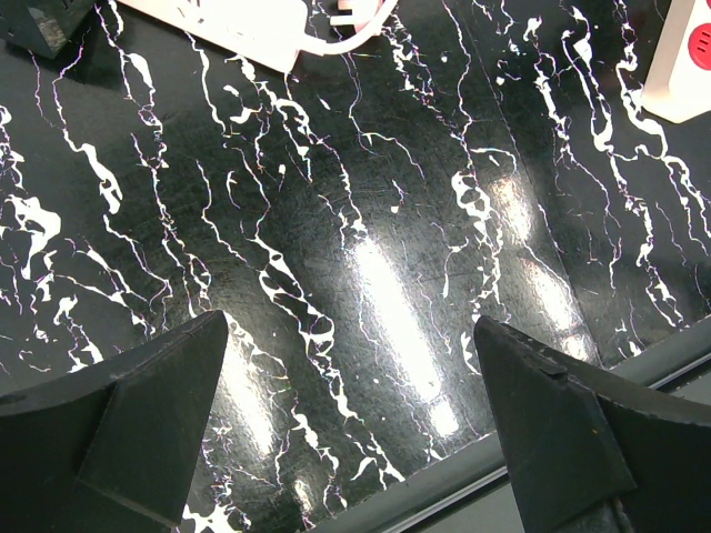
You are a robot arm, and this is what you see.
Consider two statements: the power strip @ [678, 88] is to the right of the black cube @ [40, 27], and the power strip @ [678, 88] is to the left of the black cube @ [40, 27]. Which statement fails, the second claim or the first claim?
The second claim.
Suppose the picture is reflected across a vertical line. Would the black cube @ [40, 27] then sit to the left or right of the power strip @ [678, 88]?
Right.
